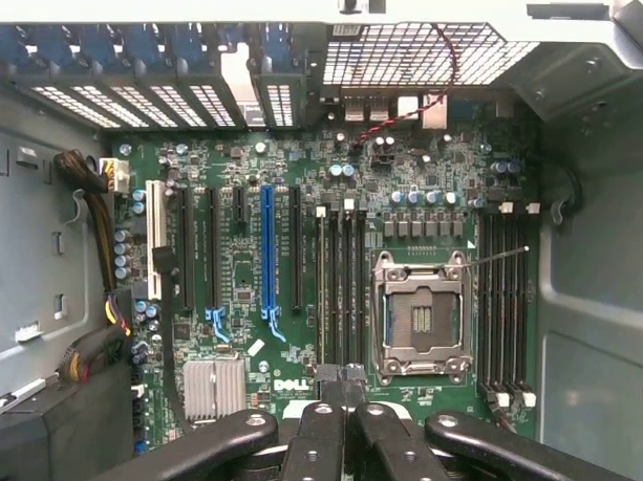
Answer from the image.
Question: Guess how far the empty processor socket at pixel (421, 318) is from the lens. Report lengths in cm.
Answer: 31.5 cm

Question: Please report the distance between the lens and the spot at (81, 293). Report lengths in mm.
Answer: 273 mm

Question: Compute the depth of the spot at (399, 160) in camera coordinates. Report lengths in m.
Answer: 0.314 m

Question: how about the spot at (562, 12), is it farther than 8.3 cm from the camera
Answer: yes

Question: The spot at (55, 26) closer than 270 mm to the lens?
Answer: yes

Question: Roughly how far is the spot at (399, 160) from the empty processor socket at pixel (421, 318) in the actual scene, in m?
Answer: 0.121 m

